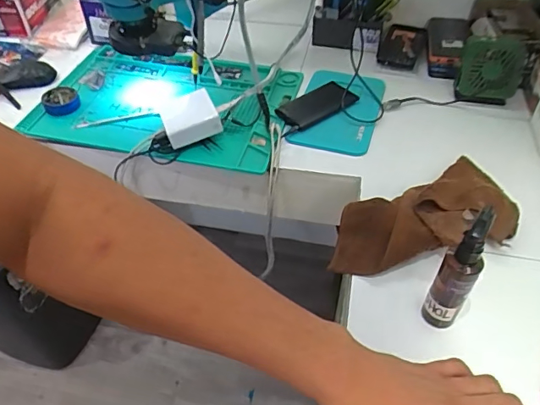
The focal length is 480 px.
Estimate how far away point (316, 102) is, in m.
0.830
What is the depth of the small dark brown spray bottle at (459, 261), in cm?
51.1
